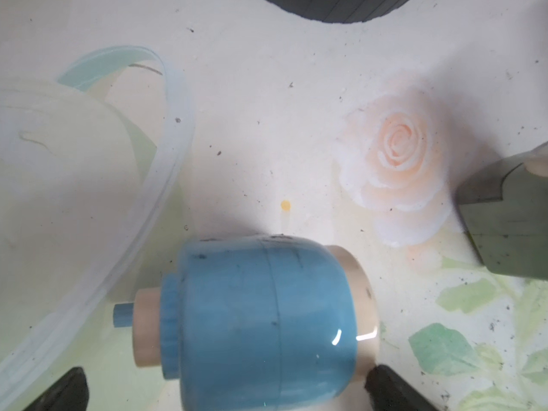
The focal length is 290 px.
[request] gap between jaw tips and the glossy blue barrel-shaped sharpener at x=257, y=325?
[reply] approximately 25 mm
